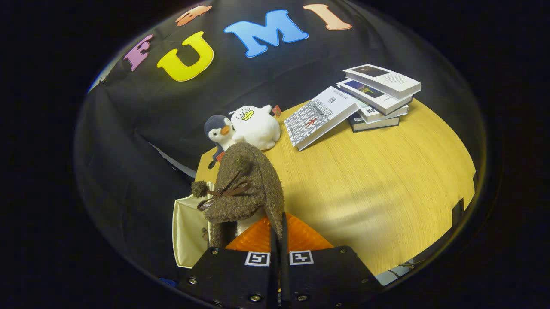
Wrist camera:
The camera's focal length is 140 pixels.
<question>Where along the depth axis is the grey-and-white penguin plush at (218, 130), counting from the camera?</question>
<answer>435 mm</answer>
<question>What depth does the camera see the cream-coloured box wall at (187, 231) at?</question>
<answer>300 mm</answer>
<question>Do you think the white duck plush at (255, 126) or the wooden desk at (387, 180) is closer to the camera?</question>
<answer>the wooden desk</answer>
